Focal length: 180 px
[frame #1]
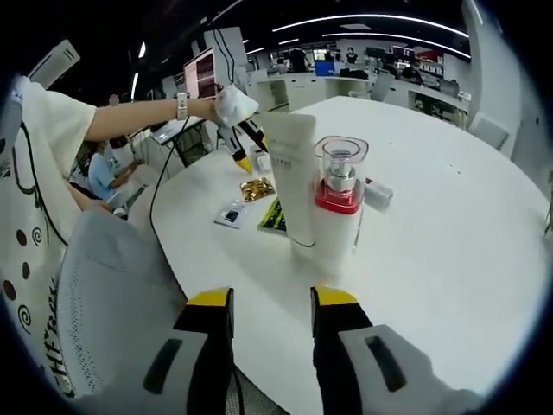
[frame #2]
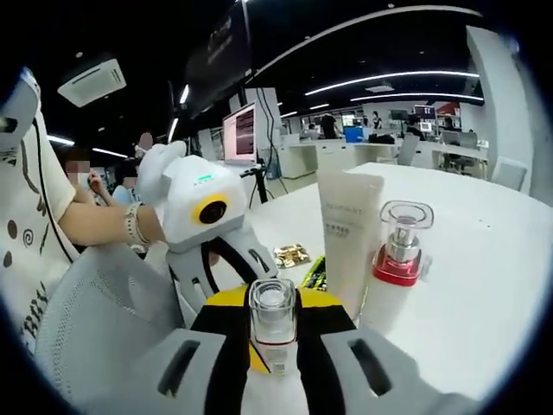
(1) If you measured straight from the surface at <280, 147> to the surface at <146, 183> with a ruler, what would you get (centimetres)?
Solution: 382.7
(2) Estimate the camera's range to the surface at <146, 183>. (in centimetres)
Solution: 11.1
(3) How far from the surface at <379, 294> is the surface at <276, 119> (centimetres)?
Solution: 475.9
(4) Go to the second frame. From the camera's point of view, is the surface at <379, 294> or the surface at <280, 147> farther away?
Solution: surface at <280, 147>
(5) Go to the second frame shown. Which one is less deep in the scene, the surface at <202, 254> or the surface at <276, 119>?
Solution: surface at <202, 254>
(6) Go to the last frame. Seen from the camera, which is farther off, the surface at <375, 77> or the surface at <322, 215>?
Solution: surface at <375, 77>
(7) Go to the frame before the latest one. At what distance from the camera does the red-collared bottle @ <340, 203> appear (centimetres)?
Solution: 13.5
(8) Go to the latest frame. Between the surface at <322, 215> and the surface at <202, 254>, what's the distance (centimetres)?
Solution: 11.1
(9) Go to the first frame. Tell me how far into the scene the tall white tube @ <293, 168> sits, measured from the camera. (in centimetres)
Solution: 15.5
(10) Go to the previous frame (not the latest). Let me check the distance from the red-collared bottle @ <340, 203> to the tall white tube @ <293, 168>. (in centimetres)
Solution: 5.0
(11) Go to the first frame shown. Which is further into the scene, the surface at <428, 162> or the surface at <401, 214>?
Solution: surface at <428, 162>
